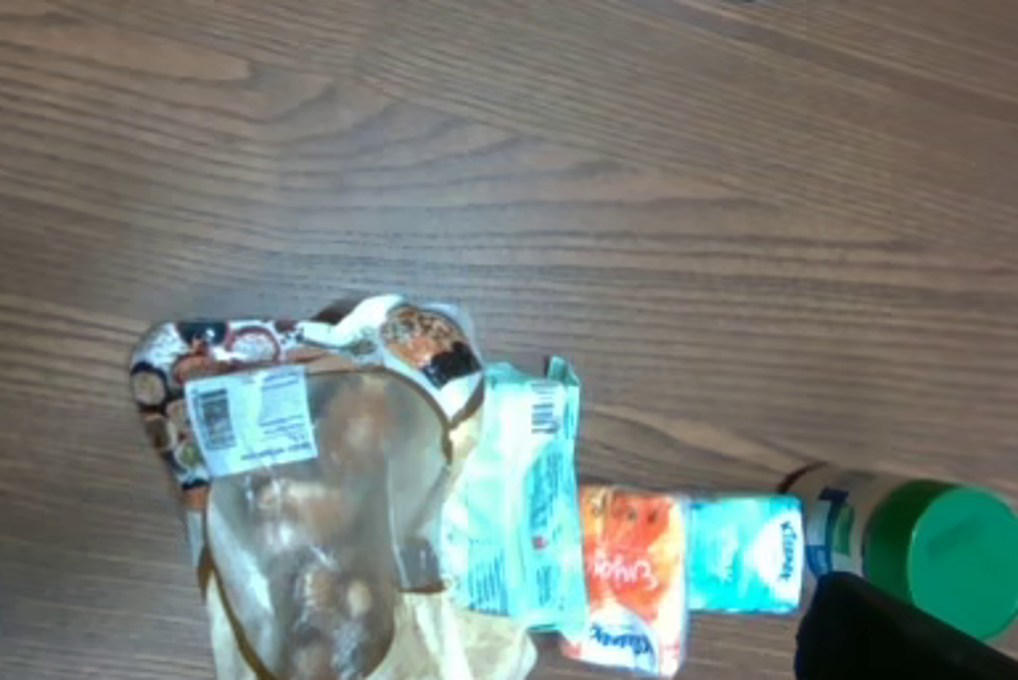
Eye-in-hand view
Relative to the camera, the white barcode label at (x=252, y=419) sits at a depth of 33.7 cm.
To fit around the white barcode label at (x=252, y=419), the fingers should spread 4.8 cm.
